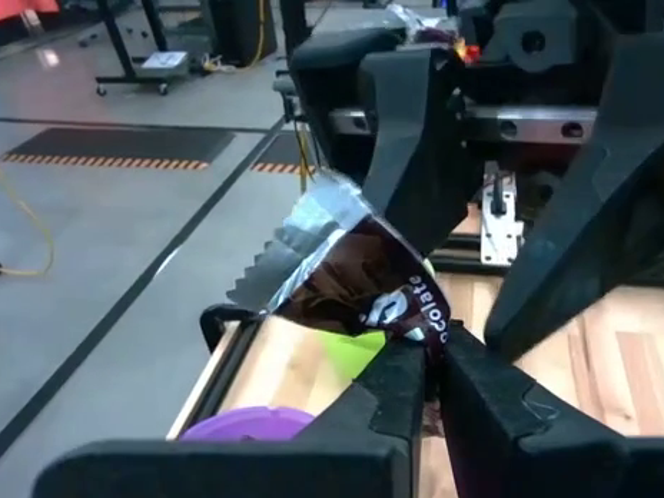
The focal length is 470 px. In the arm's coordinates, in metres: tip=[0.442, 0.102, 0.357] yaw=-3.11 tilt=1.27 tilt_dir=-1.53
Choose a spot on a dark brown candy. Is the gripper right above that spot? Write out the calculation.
Dark brown candy: at (355, 279)
Spot straight below the gripper: (431, 343)
Error right in the image ≈ -0.015 m
Error up in the image ≈ -0.008 m (measured in the arm's xy plane; from this camera angle, the point appears above the landing spot)
Image right, in the arm's axes = (cos(yaw), sin(yaw)) = (cos(-3.11), sin(-3.11)) = (-1.000, -0.032)
Image up, in the arm's axes = (-sin(yaw), cos(yaw)) = (0.032, -1.000)
Move = error right × image right + error up × image up = -0.015 × (-1.000, -0.032) + (-0.008) × (0.032, -1.000) = (0.015, 0.008) m
Target = tip + move = (0.442, 0.102) + (0.015, 0.008) = (0.457, 0.110) m
Length of the move = √(0.015² + 0.008²) = 0.017 m
Lined up (within 0.02 m)? 0.017 < 0.02, so yes
